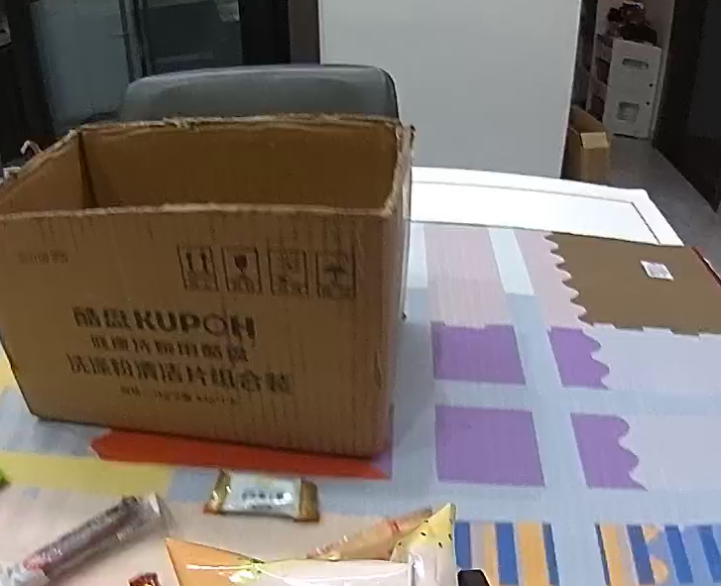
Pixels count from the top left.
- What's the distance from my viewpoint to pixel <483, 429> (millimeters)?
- 361 millimeters
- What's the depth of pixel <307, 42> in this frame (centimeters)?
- 137.4 centimeters
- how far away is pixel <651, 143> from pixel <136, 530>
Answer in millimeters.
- 3807 millimeters
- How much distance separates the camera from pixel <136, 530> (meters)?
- 0.291 meters
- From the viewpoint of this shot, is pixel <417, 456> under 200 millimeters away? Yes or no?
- no
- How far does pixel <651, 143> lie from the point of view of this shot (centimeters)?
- 340.5 centimeters
